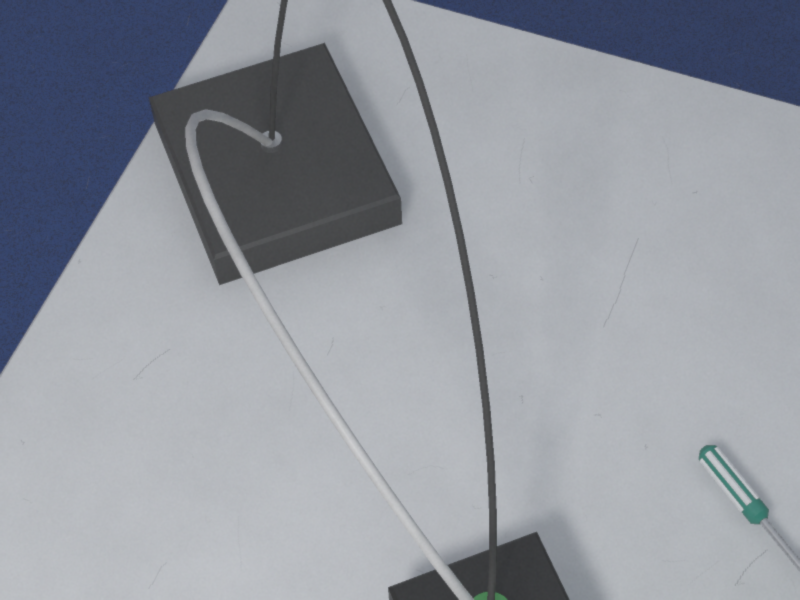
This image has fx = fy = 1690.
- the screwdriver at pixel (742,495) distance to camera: 88 centimeters
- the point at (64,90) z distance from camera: 193 centimeters
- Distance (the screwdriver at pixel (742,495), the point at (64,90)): 124 centimeters
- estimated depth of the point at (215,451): 91 centimeters
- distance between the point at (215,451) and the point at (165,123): 21 centimeters
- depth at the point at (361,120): 100 centimeters
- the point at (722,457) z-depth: 89 centimeters
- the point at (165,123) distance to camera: 100 centimeters
